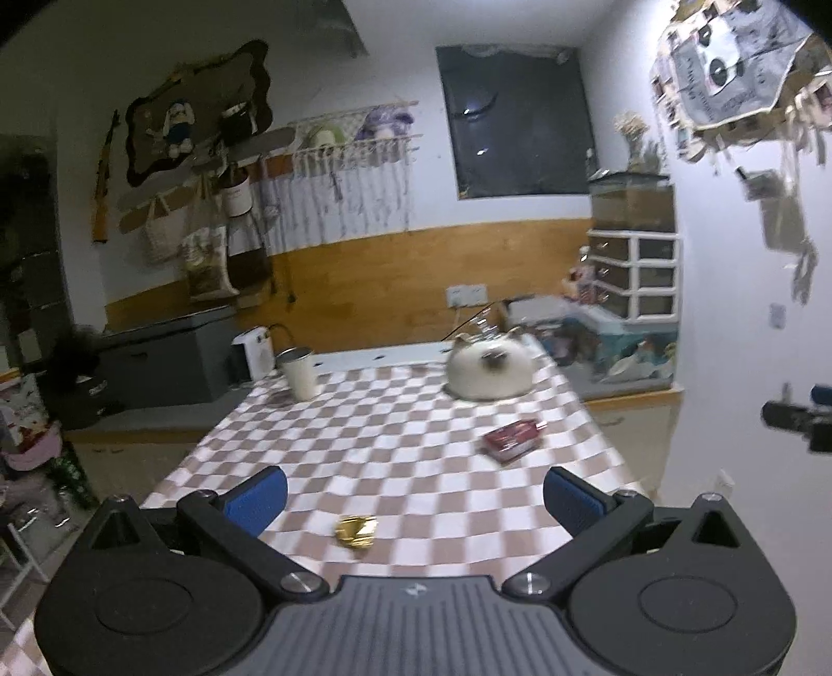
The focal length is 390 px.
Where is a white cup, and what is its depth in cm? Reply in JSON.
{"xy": [296, 364], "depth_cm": 81.0}
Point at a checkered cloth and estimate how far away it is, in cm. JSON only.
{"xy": [382, 444], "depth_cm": 62.3}
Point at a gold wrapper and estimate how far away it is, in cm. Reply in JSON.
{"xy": [353, 531], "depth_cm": 41.0}
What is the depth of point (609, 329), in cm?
114.6
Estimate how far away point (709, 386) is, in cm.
95.8
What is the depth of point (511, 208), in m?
1.55
